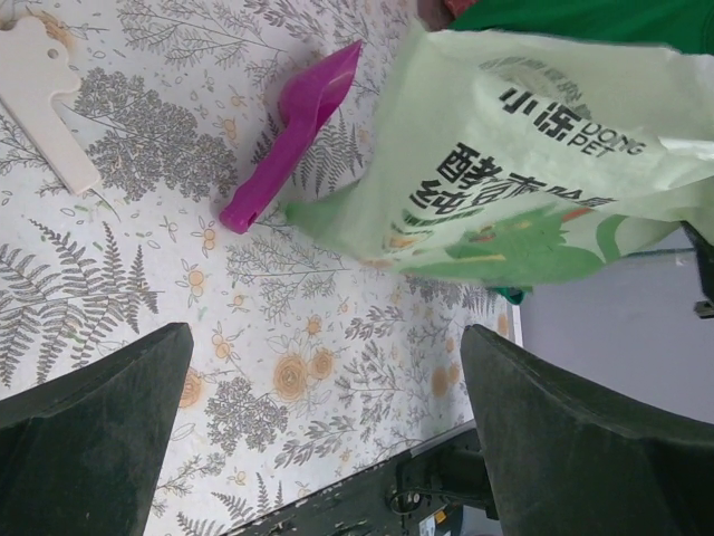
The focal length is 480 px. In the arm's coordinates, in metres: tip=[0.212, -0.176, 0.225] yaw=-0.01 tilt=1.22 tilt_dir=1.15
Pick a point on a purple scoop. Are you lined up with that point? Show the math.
Purple scoop: pixel (293, 123)
Where the gripper would land if lowered straight down: (69, 342)
Gap right in the picture ≈ 0.151 m
Gap up in the picture ≈ 0.190 m
Picture right, in the arm's axes = (cos(yaw), sin(yaw)) = (cos(-0.01), sin(-0.01)) = (1.000, -0.010)
Picture up, in the arm's axes = (-sin(yaw), cos(yaw)) = (0.010, 1.000)
Move = gap right × picture right + gap up × picture up = 0.151 × (1.000, -0.010) + 0.190 × (0.010, 1.000) = (0.153, 0.188) m
New position = tip + move = (0.212, -0.176) + (0.153, 0.188) = (0.365, 0.012) m
Distance to move = √(0.153² + 0.188²) = 0.242 m
Lined up (within 0.02 m)? 0.242 ≥ 0.02, so no
